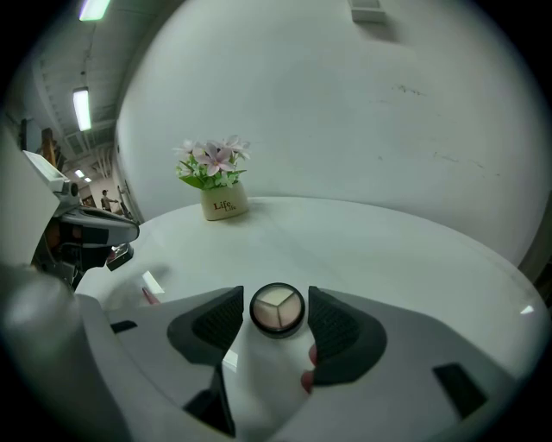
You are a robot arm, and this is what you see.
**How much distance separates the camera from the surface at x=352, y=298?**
Its depth is about 0.070m.

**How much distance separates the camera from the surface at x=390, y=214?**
Its depth is about 0.254m.

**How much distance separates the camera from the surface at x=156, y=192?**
Its depth is about 0.908m.

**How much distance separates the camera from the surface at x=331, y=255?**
Its depth is about 0.173m.

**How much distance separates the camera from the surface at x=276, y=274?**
Its depth is about 0.155m.

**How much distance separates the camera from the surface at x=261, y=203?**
Its depth is about 0.383m.

